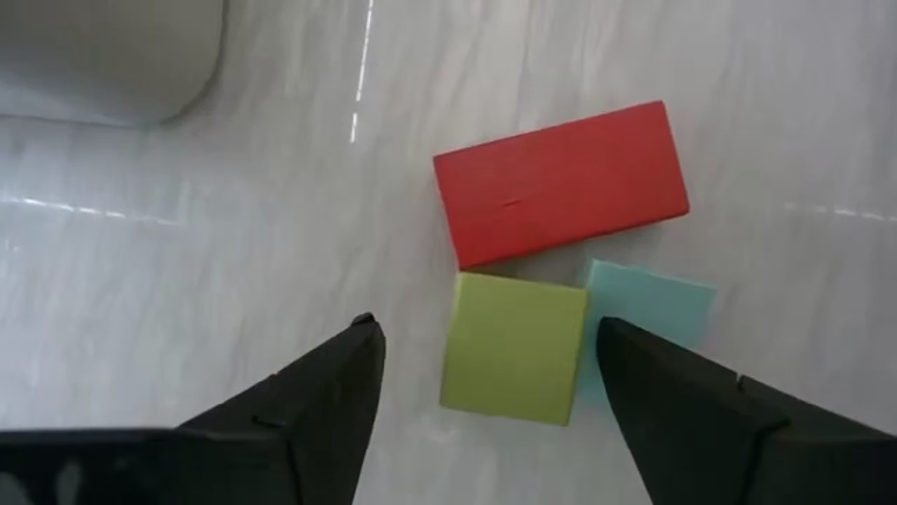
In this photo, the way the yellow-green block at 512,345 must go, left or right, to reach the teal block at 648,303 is right.
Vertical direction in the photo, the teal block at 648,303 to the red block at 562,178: up.
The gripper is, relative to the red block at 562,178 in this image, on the left.
